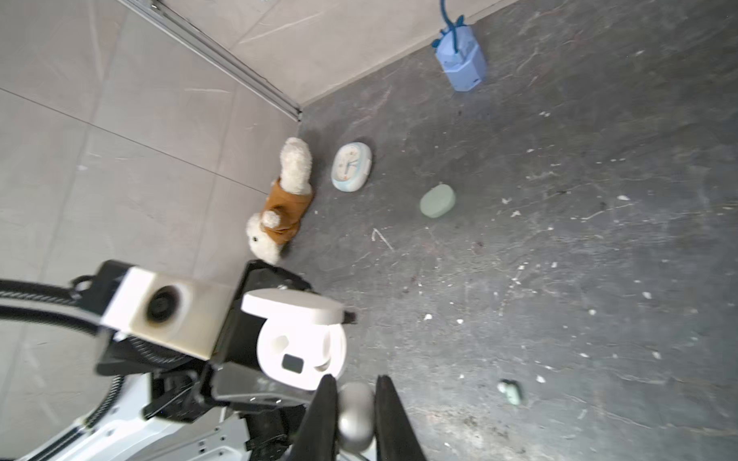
| the spot at pixel (661, 7) camera range | 0.356 m |
| the spot at pixel (581, 29) distance to camera | 0.405 m |
| depth of the spot at pixel (251, 171) | 0.797 m |
